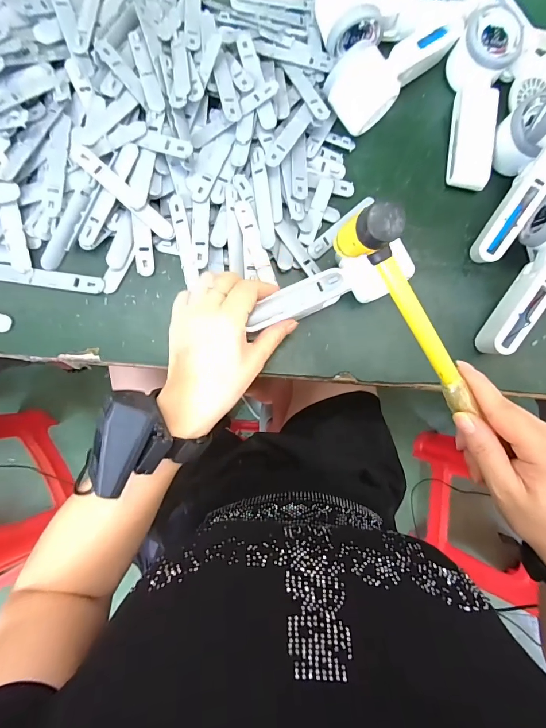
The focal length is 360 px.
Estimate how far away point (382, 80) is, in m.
0.338
